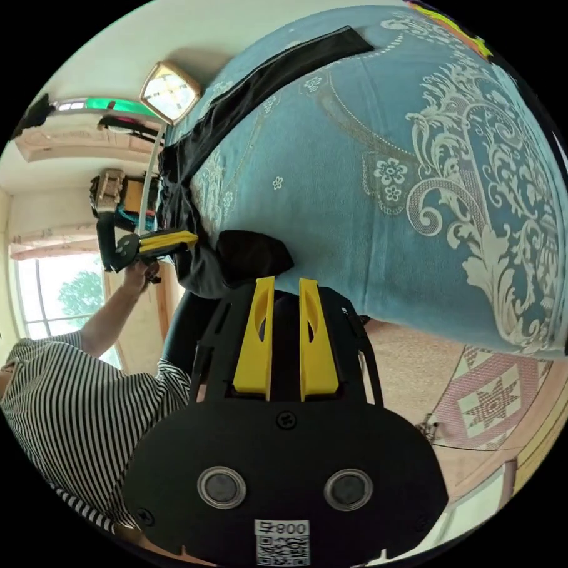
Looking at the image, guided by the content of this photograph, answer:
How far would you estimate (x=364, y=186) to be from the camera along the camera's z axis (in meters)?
0.226

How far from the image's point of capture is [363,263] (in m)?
0.238

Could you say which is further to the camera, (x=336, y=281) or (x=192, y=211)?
(x=192, y=211)

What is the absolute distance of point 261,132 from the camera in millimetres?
355

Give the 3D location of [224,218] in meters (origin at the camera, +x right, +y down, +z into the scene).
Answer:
(-0.162, -0.179, 0.447)

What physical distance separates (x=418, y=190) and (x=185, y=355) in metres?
0.627

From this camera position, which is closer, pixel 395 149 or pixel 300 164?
pixel 395 149

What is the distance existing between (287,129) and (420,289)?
0.411 m

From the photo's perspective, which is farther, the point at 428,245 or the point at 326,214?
the point at 326,214

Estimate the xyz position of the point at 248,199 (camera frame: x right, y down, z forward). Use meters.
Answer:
(-0.086, -0.201, 0.385)

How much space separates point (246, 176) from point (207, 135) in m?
0.394

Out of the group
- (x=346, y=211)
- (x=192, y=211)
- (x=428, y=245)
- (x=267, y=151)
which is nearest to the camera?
(x=428, y=245)

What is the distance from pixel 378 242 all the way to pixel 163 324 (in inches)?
174.84

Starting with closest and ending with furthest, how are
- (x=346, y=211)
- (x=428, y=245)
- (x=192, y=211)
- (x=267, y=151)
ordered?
(x=428, y=245) → (x=346, y=211) → (x=267, y=151) → (x=192, y=211)

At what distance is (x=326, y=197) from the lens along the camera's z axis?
0.873ft

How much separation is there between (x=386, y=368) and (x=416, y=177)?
0.983 metres

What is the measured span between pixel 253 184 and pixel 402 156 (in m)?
0.314

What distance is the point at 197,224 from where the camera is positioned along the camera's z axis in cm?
53.6

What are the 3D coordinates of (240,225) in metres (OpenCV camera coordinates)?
(-0.105, -0.141, 0.404)

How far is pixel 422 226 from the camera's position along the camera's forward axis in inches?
7.12

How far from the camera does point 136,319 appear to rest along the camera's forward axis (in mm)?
2948

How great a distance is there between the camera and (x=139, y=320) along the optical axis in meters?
3.006

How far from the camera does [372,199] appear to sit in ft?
0.723
